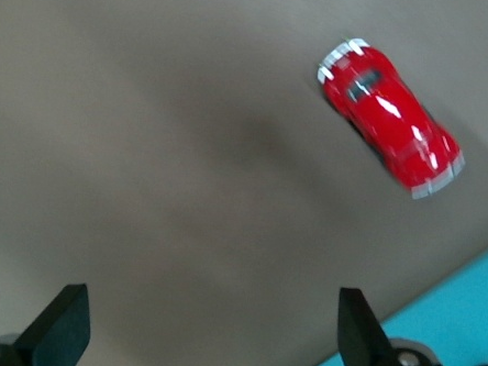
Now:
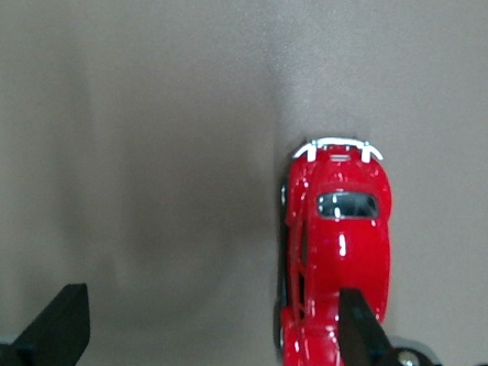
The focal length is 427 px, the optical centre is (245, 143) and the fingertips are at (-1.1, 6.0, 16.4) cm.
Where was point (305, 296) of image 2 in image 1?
[384, 148]
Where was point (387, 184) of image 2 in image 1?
[381, 55]
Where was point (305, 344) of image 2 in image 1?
[408, 169]
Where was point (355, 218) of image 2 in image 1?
[377, 87]
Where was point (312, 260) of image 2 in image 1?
[371, 127]
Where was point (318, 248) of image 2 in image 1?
[371, 118]
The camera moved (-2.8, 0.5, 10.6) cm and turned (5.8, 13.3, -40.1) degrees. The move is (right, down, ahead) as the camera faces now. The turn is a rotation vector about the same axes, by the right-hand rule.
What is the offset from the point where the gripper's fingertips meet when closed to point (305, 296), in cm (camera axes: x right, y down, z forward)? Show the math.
In image 1: (384, 148)
Lens distortion: small
With the camera's turn undone = (384, 148) rotated by (-5.8, -13.3, 40.1) degrees = (240, 241)
Parallax in x = 240 - 305 = -65 px
Pixels from centre = 240 - 245 = -5 px
Depth = (focal length · move right - pixels from centre · move ahead) / parallax = (427 · (-2.8) - (-5) · 10.6) / (-65) = (-1195.6 - (-53)) / (-65) = -1142.6 / (-65) = 17.6 cm
Right of the camera = (x - centre x) · depth / focal length = (305 - 245) · 17.6 / 427 = 2.5 cm
Down from the camera = (y - centre y) · depth / focal length = (296 - 143) · 17.6 / 427 = 6.3 cm
From the fingertips = (right, down, depth) - fingertips = (2.5, 6.3, 17.6) - (-1.1, 6.0, 16.4) = (3.6, 0.3, 1.2) cm
If I closed now, would that point be between the fingertips? maybe
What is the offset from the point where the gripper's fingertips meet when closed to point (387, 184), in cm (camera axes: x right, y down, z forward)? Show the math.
In image 1: (381, 55)
Lens distortion: small
With the camera's turn undone = (381, 55) rotated by (-5.8, -13.3, 40.1) degrees = (293, 169)
Parallax in x = 293 - 387 = -94 px
Pixels from centre = 293 - 245 = 48 px
Depth = (focal length · move right - pixels from centre · move ahead) / parallax = (427 · (-2.8) - 48 · 10.6) / (-94) = (-1195.6 - 508.8) / (-94) = -1704.4 / (-94) = 18.1 cm
Right of the camera = (x - centre x) · depth / focal length = (387 - 245) · 18.1 / 427 = 6.0 cm
Down from the camera = (y - centre y) · depth / focal length = (184 - 143) · 18.1 / 427 = 1.7 cm
From the fingertips = (right, down, depth) - fingertips = (6.0, 1.7, 18.1) - (-1.1, 6.0, 16.4) = (7.1, -4.3, 1.7) cm
If I closed now, would that point be between the fingertips? no
